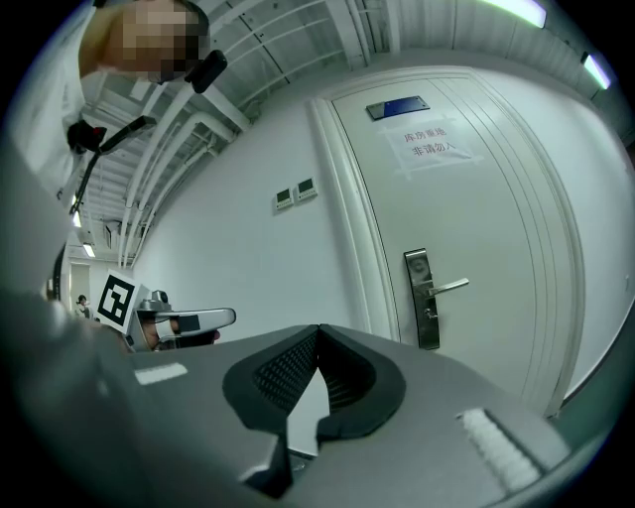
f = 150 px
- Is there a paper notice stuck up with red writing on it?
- Yes, a white paper notice with red writing is taped up.
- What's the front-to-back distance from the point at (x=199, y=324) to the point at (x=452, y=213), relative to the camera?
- 24.0 centimeters.
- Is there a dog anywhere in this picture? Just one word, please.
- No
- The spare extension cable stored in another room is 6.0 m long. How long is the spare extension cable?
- 6.0 m
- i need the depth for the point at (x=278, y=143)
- 69.2 centimeters.
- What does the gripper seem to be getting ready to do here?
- Open a door
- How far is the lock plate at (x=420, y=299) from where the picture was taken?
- 40.6 centimeters.
